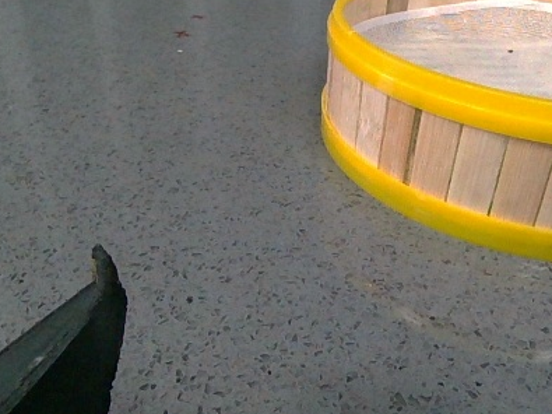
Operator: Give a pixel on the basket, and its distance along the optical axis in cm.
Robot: [527, 168], 20.6 cm
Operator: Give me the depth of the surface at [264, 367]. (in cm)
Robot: 18.0 cm.
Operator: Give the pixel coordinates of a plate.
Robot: I can't see the plate here.
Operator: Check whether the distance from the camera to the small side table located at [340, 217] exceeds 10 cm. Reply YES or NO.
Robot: There isn't a small side table in this view.
